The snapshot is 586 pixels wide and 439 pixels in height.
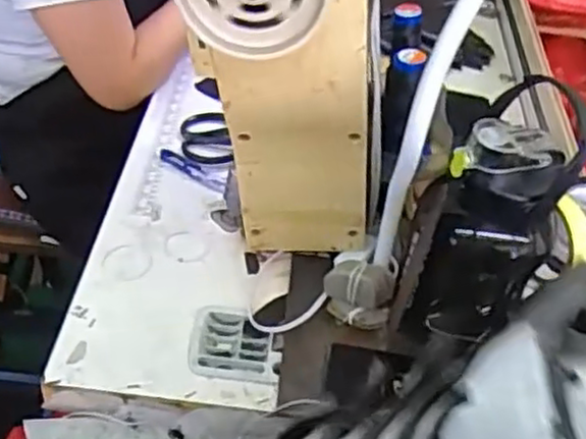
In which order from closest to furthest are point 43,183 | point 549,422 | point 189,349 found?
point 549,422 → point 189,349 → point 43,183

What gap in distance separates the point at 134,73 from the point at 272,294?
15.37 inches

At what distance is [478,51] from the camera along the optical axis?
1176 mm

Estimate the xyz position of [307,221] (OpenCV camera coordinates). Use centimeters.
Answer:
(1.5, 0.2, 76.2)

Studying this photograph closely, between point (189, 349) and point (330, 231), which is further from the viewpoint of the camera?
point (330, 231)

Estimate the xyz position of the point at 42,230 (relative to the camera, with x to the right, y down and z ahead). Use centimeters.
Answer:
(-42.1, 1.9, 120.4)

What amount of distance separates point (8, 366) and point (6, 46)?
717mm

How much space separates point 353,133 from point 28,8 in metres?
0.492

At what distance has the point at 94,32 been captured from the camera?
3.053ft

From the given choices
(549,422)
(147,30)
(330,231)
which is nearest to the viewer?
(549,422)

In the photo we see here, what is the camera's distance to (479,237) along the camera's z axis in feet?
2.119

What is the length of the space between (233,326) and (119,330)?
0.114 meters

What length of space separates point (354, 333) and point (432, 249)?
5.10 inches

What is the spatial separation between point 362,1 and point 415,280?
266 millimetres

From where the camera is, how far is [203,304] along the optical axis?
0.750 meters

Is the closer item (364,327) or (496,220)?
(496,220)

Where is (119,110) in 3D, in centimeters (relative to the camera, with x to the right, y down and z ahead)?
(-24.3, -15.3, 101.0)

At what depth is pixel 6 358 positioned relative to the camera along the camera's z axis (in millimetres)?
1437

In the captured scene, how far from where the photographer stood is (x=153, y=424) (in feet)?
2.190

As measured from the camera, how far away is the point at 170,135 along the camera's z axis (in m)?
0.954

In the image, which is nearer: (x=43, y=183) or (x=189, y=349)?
(x=189, y=349)

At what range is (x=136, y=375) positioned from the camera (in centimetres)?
67.5

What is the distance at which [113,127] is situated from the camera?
3.400 feet
